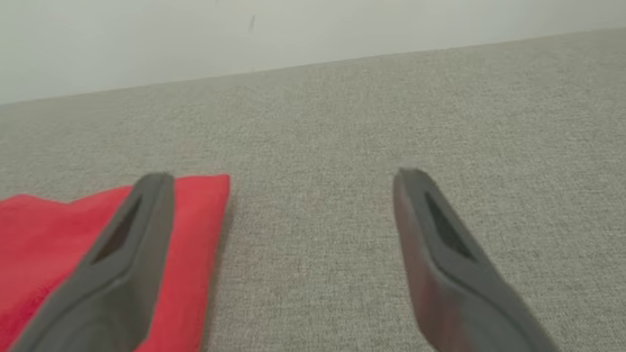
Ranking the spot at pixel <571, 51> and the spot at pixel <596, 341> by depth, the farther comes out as the spot at pixel <571, 51>.
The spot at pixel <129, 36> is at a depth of 640 millimetres.
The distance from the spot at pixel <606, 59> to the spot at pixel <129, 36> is 496 millimetres.
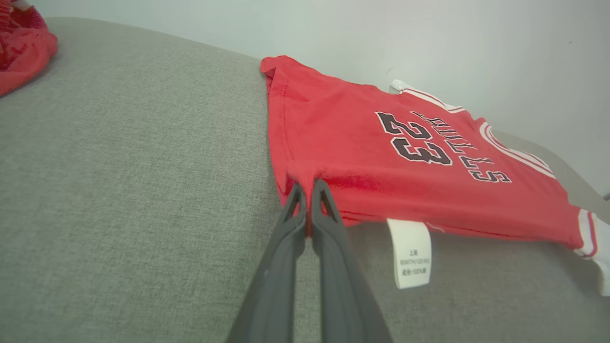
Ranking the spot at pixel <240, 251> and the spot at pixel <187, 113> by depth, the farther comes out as the spot at pixel <187, 113>.
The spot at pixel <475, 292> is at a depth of 181 millimetres.
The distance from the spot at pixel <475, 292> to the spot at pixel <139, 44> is 438 millimetres.
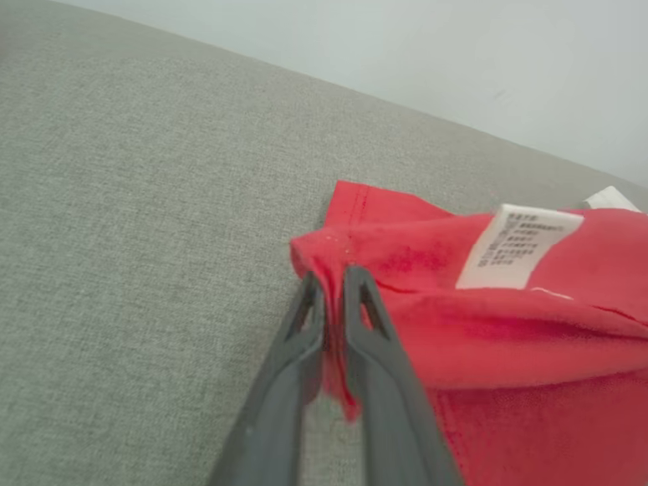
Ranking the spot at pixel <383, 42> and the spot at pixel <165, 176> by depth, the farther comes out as the spot at pixel <383, 42>.
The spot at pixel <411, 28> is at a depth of 521 millimetres.
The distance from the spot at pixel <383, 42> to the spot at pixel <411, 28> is 38 millimetres.
